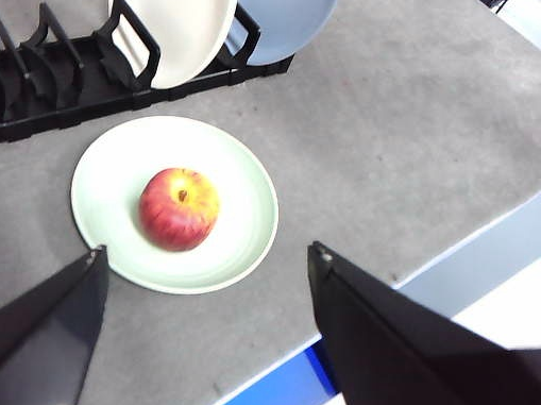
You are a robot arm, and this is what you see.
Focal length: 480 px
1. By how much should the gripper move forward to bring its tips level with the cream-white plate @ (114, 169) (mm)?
336 mm forward.
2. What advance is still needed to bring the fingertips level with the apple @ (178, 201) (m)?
0.256 m.
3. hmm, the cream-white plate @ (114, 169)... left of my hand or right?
Left for the cream-white plate @ (114, 169).
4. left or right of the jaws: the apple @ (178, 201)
left
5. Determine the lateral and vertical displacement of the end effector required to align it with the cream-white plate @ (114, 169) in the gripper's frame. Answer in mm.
Move 95 mm left and 105 mm down.
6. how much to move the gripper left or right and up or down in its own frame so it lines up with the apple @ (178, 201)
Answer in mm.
It's 26 mm left and 102 mm down.
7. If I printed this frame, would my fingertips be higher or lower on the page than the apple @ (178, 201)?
In the frame, the fingertips appear lower than the apple @ (178, 201).
